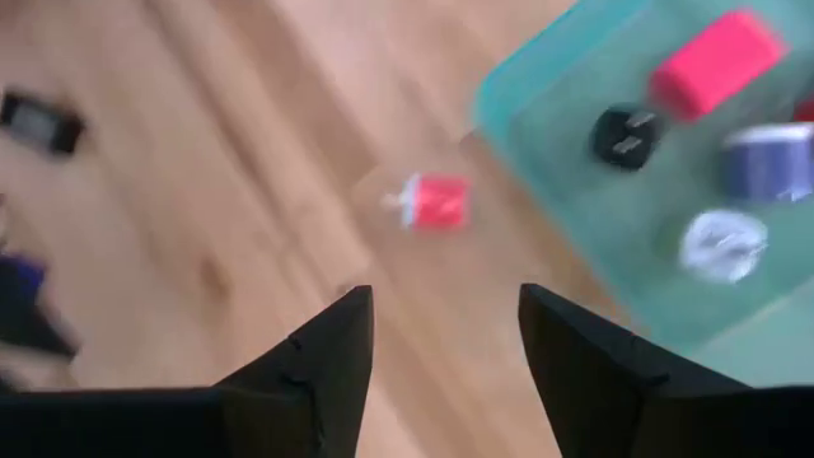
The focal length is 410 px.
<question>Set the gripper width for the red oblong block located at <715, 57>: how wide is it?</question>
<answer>0.032 metres</answer>
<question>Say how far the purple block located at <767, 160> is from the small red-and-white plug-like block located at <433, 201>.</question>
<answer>Looks like 0.158 metres.</answer>
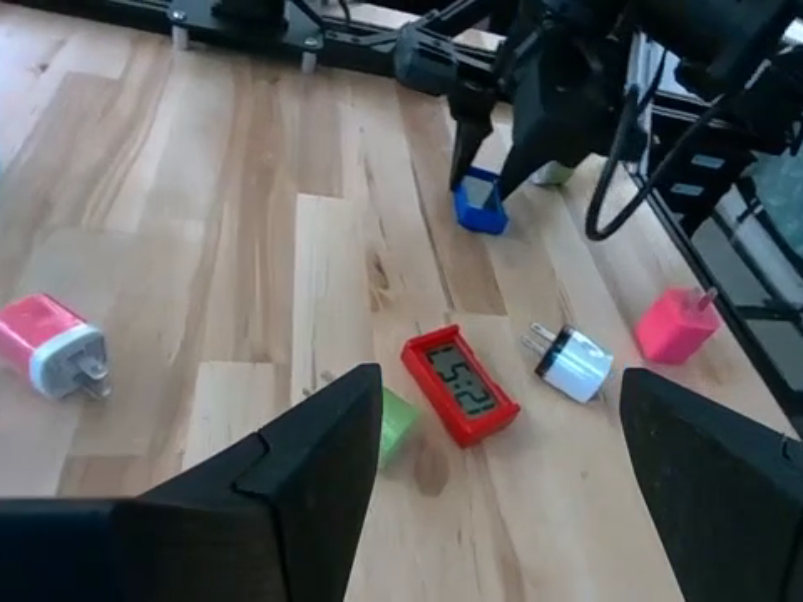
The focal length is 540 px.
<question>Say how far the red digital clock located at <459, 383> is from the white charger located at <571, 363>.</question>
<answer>Looks like 0.065 metres.</answer>
